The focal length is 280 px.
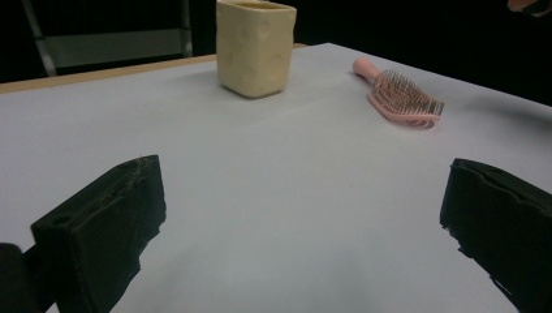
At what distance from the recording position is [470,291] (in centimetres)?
17.3

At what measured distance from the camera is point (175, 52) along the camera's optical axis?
179.1cm

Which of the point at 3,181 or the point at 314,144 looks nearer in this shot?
the point at 3,181

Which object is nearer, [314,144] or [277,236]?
[277,236]

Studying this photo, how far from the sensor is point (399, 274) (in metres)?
0.178

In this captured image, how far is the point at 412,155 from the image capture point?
302mm

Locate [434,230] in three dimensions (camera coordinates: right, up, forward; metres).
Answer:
(0.120, -0.056, 0.213)

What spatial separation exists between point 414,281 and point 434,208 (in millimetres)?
83

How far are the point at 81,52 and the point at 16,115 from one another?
1.459 metres

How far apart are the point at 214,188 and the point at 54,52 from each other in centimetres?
163.0

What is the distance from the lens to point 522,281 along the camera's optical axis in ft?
0.214

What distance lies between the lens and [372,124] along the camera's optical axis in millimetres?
355

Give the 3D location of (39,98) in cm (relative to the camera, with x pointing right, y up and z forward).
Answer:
(-27.4, 6.8, 32.5)

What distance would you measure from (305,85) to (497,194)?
1.314 ft

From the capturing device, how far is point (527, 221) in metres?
0.063

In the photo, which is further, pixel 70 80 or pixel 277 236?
pixel 70 80

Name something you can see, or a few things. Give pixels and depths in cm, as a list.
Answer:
- cup [255,46]: 33.7 cm

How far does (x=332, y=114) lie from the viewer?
370 mm
